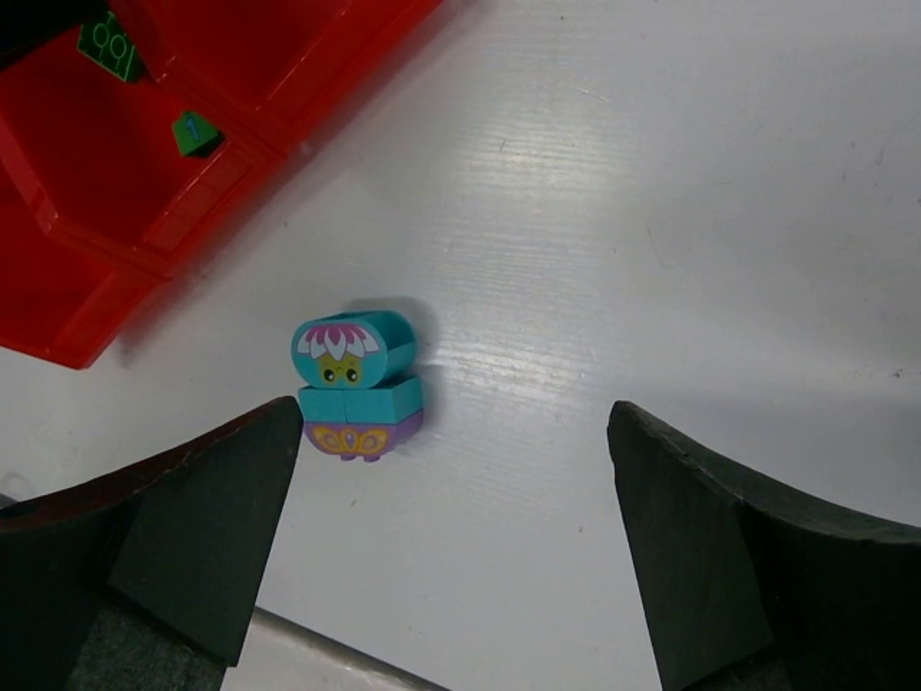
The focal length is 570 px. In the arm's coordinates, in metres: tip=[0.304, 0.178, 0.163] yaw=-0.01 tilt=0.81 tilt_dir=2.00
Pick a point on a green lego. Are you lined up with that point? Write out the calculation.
Green lego: pixel (104, 42)
Where the gripper would land if lowered vertically: (585, 337)
Offset right in the image ≈ -0.284 m
Offset up in the image ≈ 0.166 m
Image right, in the arm's axes = (cos(yaw), sin(yaw)) = (cos(-0.01), sin(-0.01)) = (1.000, -0.010)
Image up, in the arm's axes = (-sin(yaw), cos(yaw)) = (0.010, 1.000)
Move = offset right * image right + offset up * image up = -0.284 * (1.000, -0.010) + 0.166 * (0.010, 1.000) = (-0.282, 0.169) m
Target = tip + move = (0.304, 0.178) + (-0.282, 0.169) = (0.022, 0.347) m
Length of the move = sqrt((-0.282)^2 + 0.169^2) = 0.329 m
Lined up (within 0.02 m)? 0.329 >= 0.02, so no
